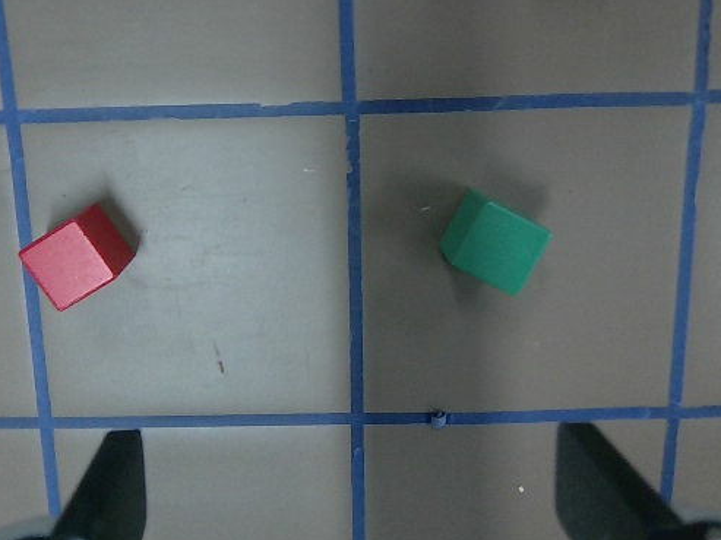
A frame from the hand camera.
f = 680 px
<question>If the fingers spread to 3 cm, is the red block located at (85, 253) narrow enough for them? Yes or no?</question>
<answer>no</answer>
<question>Is it left or right that the red block located at (85, 253) needs to move in order to be horizontally centred in the image?</question>
<answer>right</answer>
